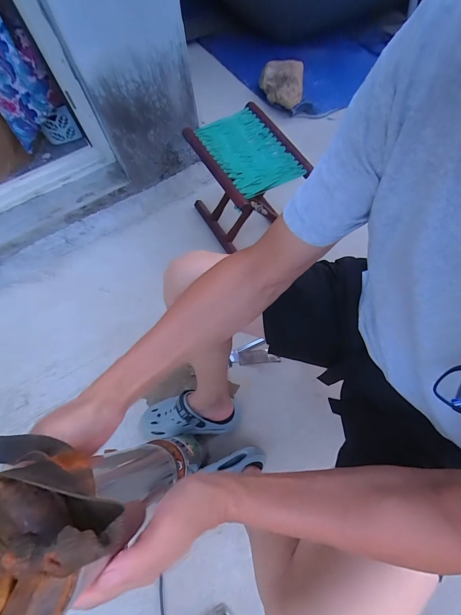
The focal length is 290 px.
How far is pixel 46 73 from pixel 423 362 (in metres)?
1.13

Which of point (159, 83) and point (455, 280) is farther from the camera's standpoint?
point (159, 83)

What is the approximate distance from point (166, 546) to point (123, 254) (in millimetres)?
960

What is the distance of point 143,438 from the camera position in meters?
0.72

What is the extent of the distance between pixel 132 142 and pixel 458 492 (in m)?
1.07

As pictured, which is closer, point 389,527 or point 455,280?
point 455,280

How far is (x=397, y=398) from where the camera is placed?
396mm

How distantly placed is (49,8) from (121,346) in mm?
802

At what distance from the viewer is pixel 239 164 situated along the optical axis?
2.561ft

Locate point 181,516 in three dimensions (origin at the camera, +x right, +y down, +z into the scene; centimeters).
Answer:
(-4.1, 17.3, 24.1)

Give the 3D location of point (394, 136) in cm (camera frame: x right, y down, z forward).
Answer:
(11.8, -12.3, 20.8)

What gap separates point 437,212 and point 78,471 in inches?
12.38

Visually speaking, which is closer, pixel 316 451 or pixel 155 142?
pixel 316 451

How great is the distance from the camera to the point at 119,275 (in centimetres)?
100.0

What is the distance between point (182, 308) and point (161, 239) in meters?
0.84

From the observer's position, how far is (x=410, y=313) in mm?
286

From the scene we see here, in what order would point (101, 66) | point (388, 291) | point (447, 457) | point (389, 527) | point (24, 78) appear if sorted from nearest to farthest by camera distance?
point (389, 527) → point (388, 291) → point (447, 457) → point (101, 66) → point (24, 78)

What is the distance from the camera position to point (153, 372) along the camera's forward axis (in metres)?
0.33

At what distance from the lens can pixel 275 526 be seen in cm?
26.6

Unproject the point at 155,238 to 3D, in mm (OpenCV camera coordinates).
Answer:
(-285, -263, 1104)

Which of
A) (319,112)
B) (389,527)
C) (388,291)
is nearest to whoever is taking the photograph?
(389,527)

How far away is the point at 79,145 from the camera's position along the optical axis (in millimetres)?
1026

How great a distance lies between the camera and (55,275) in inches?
38.92
